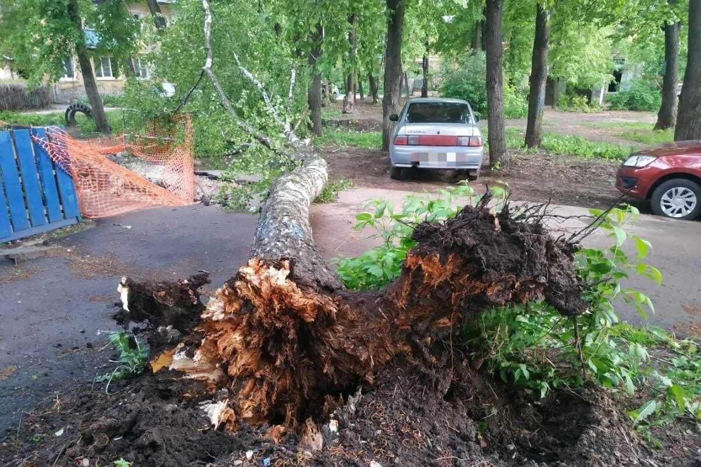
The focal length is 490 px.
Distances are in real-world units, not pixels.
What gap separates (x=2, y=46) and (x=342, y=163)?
16.9 m

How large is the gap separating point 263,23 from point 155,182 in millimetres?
4018

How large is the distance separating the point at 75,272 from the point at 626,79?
133ft

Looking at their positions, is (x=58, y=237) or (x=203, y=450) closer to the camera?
(x=203, y=450)

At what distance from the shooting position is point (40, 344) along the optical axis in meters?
3.95

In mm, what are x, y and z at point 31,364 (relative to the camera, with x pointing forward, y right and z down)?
(3623, -2376, 976)

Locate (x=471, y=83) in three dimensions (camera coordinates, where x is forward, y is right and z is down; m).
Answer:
(23.23, 5.76, -7.15)

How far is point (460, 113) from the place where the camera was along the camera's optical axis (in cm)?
1094

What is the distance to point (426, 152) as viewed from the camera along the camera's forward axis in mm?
10023

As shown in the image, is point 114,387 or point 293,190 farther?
point 293,190

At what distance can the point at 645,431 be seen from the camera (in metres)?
2.54

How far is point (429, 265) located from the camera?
2338 millimetres

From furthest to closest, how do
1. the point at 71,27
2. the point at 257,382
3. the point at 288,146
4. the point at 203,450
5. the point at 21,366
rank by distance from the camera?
1. the point at 71,27
2. the point at 288,146
3. the point at 21,366
4. the point at 257,382
5. the point at 203,450

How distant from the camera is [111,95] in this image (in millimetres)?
29969

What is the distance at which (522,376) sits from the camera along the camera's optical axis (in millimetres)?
2770

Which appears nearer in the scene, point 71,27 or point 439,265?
point 439,265

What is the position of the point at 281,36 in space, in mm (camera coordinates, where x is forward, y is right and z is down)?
(10969, -1547, -4443)

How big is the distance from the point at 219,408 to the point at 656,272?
7.62 feet

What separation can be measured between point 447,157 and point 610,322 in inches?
303

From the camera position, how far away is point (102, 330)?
4219 mm

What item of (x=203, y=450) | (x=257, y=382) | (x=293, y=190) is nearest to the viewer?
(x=203, y=450)

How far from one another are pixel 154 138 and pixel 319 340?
9.46m

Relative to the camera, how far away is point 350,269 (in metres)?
3.34
